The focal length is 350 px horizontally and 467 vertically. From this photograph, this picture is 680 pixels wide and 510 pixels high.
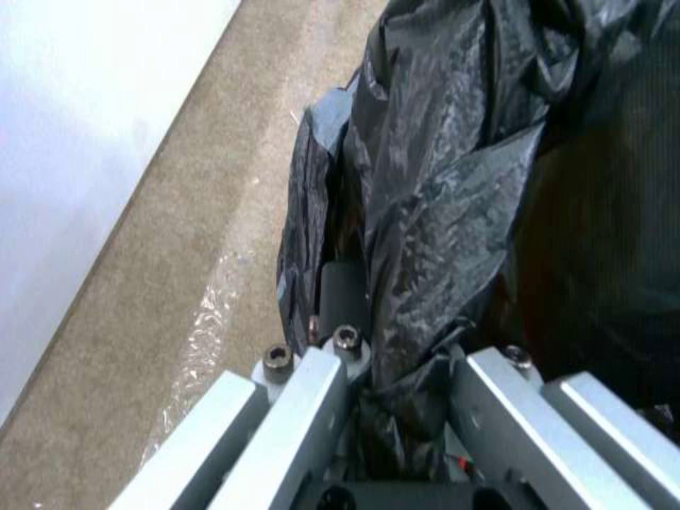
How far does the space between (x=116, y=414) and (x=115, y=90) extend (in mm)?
293

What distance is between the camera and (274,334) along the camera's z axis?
46.3 cm

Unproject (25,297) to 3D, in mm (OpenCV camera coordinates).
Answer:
(-324, 33, 354)

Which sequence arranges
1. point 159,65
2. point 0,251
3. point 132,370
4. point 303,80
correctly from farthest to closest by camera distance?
point 303,80 → point 159,65 → point 132,370 → point 0,251

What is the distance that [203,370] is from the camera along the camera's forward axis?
42.8 cm

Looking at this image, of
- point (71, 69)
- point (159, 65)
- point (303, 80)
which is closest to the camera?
point (71, 69)

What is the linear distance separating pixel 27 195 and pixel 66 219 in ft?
0.171

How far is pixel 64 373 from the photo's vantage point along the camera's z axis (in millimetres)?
399

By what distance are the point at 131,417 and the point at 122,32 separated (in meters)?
0.349

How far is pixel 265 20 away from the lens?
0.762 meters

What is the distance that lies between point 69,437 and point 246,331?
0.676 feet

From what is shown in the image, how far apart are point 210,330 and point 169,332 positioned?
0.049m

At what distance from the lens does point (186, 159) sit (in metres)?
0.560

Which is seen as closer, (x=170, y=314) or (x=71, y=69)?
(x=71, y=69)

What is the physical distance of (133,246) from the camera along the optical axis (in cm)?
48.0

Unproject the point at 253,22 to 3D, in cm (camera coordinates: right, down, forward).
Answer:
(-18.9, -38.1, 75.0)

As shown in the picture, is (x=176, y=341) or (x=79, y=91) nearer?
(x=79, y=91)

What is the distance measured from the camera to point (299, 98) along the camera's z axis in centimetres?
67.0

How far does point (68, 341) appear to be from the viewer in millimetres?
413

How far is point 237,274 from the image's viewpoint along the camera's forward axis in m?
0.492

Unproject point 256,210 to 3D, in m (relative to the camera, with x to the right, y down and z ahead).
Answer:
(-0.132, -0.053, 0.544)

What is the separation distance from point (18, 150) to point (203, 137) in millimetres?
288
